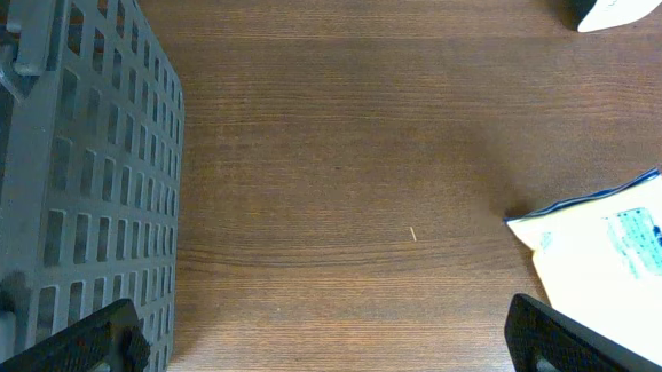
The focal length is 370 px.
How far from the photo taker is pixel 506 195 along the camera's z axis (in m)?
0.424

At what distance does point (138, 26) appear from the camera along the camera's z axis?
11.27 inches

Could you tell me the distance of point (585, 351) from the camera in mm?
70

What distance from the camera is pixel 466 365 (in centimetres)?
39.3

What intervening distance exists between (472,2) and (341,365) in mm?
457

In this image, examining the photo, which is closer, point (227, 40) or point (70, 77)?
point (70, 77)

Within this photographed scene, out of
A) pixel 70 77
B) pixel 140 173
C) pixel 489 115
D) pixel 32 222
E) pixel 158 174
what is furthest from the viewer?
pixel 489 115

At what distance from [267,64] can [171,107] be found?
0.129 metres

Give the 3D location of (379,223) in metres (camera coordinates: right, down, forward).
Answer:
(0.054, 0.042, 0.418)

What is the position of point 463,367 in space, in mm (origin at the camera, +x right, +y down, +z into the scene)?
(140, 193, 392)

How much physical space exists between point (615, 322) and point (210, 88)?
52.5 centimetres

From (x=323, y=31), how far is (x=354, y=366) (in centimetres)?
38.9

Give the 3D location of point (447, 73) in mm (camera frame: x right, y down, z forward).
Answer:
(140, -135, 448)

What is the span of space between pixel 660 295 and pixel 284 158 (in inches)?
17.04

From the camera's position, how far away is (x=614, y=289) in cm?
40.2

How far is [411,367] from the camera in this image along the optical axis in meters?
0.392

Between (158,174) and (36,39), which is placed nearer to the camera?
(36,39)

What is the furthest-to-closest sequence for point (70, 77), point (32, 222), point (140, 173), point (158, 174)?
1. point (158, 174)
2. point (140, 173)
3. point (70, 77)
4. point (32, 222)

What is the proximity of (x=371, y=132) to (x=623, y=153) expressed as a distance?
0.295m

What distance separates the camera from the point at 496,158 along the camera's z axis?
431mm

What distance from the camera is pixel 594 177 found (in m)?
0.427

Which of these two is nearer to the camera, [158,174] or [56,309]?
[56,309]

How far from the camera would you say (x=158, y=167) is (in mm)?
341
